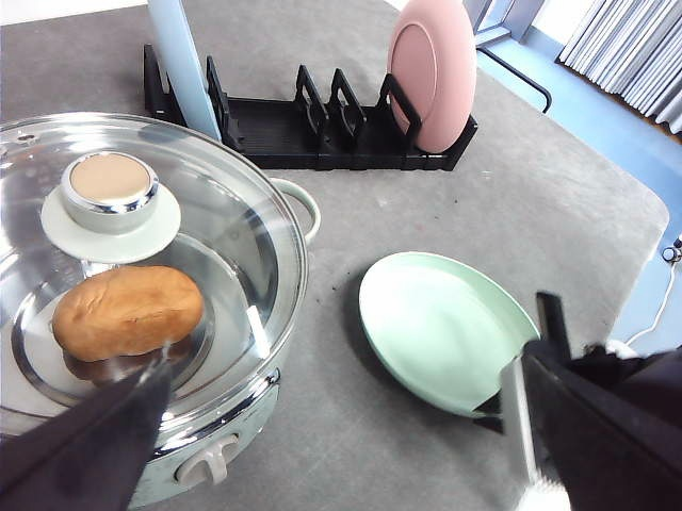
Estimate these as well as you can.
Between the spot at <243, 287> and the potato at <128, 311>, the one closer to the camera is the potato at <128, 311>.
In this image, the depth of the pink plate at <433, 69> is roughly 58.1 cm.
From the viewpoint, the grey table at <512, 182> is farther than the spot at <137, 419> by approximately 65.9 cm.
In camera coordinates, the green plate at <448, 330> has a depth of 52.3 cm.
